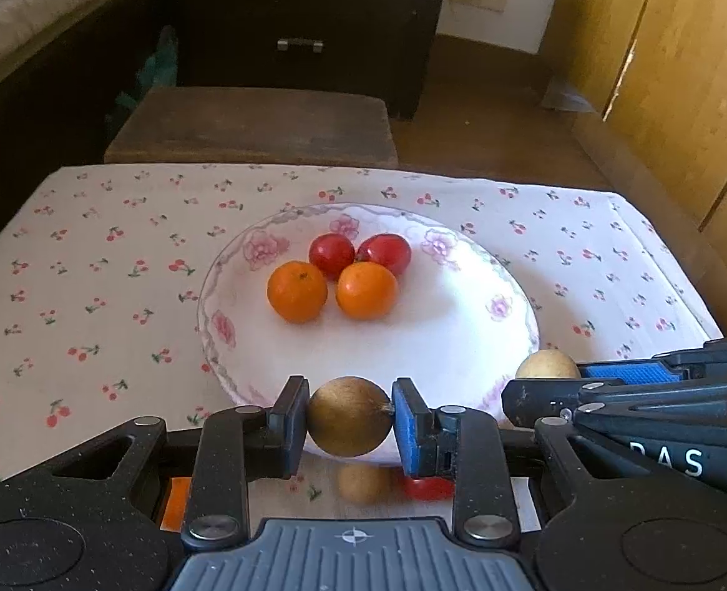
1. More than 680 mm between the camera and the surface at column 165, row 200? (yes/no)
no
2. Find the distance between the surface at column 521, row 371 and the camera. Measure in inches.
7.1 in.
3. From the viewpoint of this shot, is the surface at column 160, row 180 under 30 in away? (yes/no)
yes
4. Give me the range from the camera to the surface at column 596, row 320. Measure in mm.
Roughly 308 mm.
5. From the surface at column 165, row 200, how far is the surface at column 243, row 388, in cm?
roughly 20.9 cm
